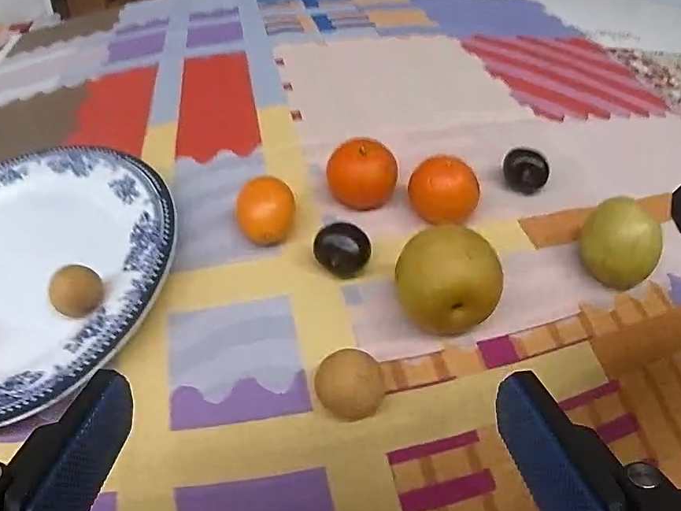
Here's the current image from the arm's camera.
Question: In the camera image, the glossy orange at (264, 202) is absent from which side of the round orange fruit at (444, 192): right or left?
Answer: right

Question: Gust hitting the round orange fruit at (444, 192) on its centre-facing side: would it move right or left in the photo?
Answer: right

